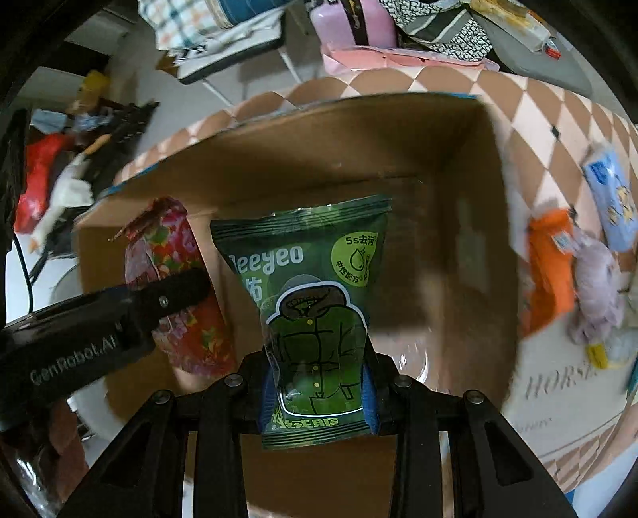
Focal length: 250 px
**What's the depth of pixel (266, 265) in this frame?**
88 mm from the camera.

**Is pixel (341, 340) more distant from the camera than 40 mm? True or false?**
True

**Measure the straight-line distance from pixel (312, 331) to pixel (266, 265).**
Roughly 29 mm in a straight line.

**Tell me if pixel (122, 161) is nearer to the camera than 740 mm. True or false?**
False

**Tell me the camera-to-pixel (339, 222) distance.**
That's 88 mm.

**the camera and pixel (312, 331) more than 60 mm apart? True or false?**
True

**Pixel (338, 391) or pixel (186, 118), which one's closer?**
Pixel (338, 391) is closest.

